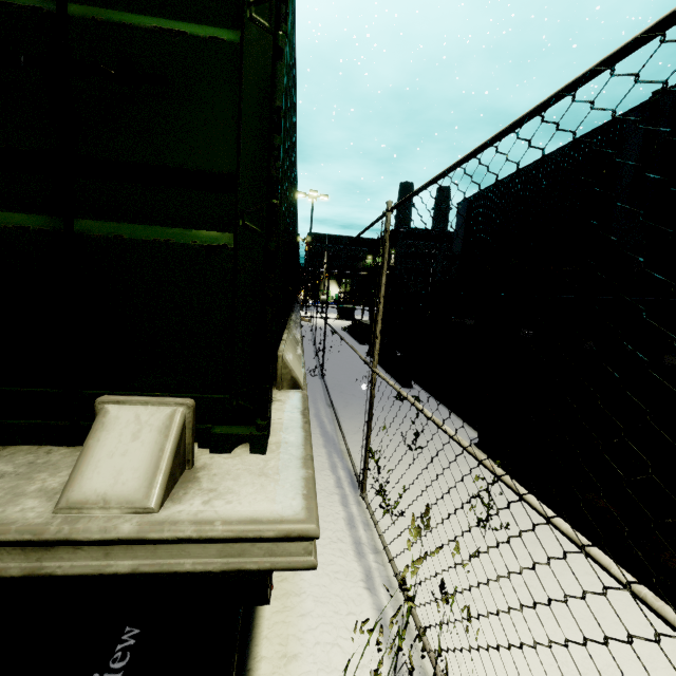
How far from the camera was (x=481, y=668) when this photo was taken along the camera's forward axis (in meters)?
2.12

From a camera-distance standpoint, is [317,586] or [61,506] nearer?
[61,506]

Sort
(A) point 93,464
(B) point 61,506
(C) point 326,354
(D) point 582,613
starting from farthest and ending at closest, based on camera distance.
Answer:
(C) point 326,354 > (D) point 582,613 > (A) point 93,464 > (B) point 61,506

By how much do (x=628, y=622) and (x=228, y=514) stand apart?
3.31 meters

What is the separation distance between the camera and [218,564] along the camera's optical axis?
951 millimetres

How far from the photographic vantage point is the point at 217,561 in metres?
0.96

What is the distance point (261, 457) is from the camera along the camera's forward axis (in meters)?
1.34

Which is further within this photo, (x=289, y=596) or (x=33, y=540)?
(x=289, y=596)

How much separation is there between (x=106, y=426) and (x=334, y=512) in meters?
2.71

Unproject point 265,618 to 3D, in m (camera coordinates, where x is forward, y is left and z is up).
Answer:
(2.13, 0.46, -1.77)

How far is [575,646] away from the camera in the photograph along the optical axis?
2299mm

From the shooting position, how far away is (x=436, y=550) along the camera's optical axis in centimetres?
190

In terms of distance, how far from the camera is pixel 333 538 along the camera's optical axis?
295 centimetres

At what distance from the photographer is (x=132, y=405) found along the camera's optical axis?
3.80 ft

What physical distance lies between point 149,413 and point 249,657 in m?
1.70

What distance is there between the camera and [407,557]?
2990 millimetres

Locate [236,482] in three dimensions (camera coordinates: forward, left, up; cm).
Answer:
(116, 35, -49)

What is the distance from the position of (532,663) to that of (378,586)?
104 cm

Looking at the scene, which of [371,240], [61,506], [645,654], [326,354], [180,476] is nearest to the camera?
[61,506]

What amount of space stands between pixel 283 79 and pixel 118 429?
4.33 feet

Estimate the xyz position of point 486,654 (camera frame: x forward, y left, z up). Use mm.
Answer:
(2207, -969, -2066)

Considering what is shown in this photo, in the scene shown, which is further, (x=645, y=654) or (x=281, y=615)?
(x=645, y=654)

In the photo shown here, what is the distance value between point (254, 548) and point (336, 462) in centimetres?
353
